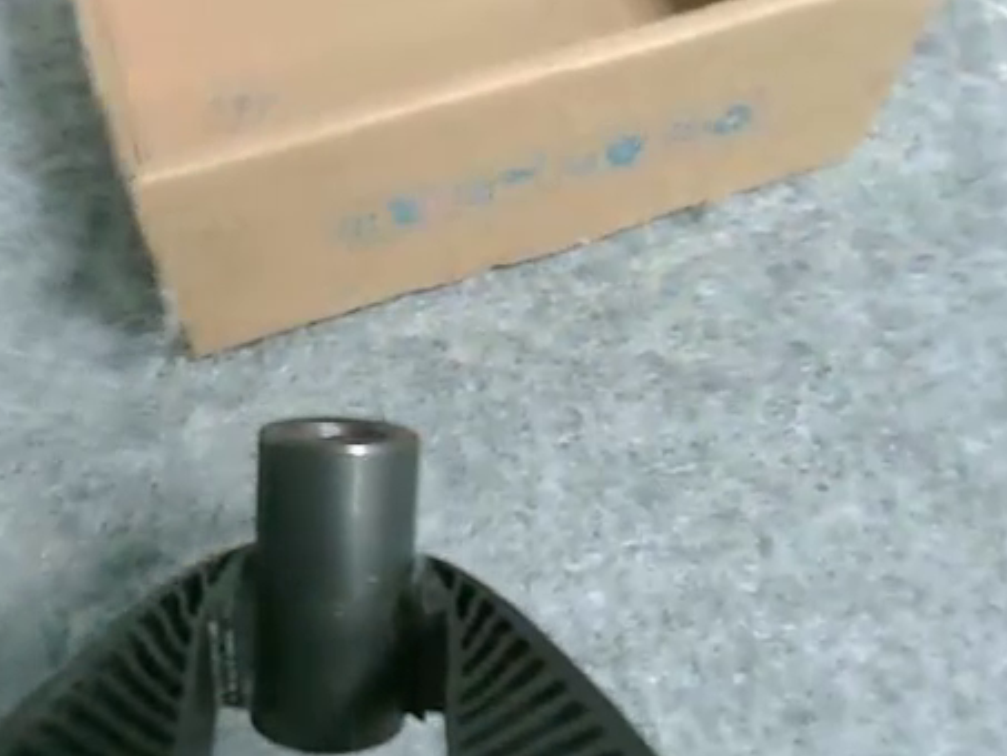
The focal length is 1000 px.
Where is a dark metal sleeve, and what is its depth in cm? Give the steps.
Pixel: (334, 561)
Opposite edges: (324, 753), (338, 422)
Span in the image = √((338 − 324)² + (753 − 422)²) = 331 px
Physical span ≈ 3.8 cm
Depth = focal length × physical span ÷ span in the image = 1000 × 3.8 ÷ 331 = 11.5 cm
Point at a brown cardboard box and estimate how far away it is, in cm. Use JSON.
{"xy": [323, 56], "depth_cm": 24.7}
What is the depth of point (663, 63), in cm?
17.7
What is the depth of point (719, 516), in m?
0.181
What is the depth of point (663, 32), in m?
0.175
